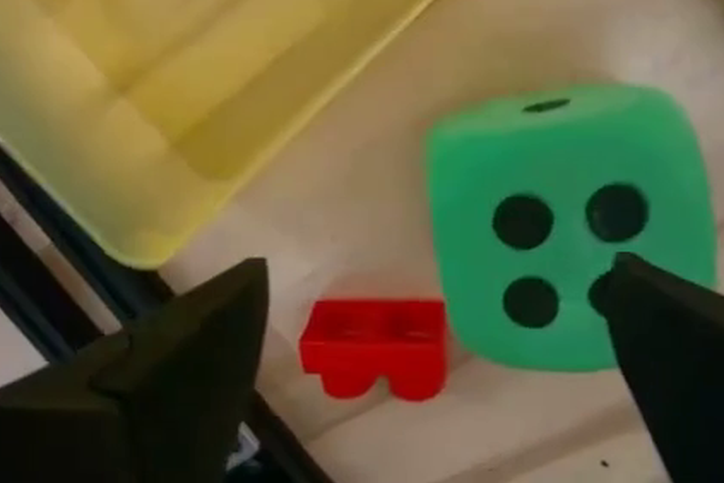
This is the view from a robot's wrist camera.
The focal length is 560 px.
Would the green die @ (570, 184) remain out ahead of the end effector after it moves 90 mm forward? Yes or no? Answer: no
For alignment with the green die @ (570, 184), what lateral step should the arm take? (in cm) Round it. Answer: right 4
